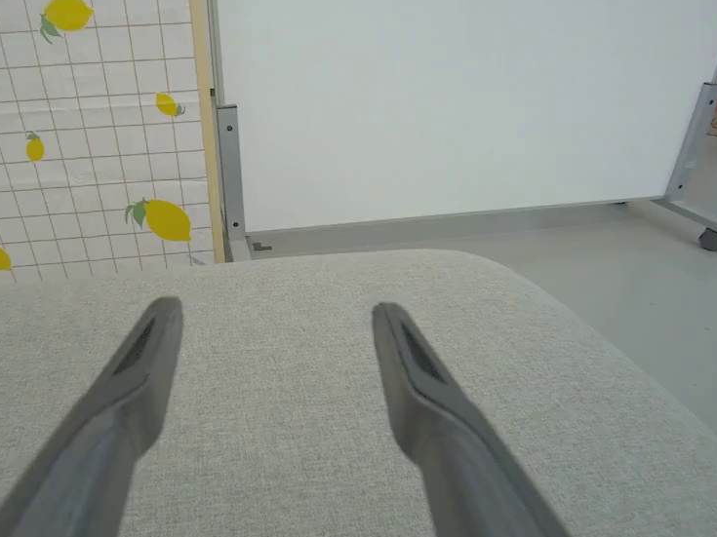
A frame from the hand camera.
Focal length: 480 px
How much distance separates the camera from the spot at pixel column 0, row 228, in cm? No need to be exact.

76 cm.

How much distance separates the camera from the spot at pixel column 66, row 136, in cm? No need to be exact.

73 cm.

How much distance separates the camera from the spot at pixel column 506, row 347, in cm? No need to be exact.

35 cm.

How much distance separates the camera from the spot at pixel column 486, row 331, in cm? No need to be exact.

36 cm.

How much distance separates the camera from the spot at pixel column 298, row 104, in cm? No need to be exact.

102 cm.

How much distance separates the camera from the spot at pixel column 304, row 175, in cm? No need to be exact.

110 cm.

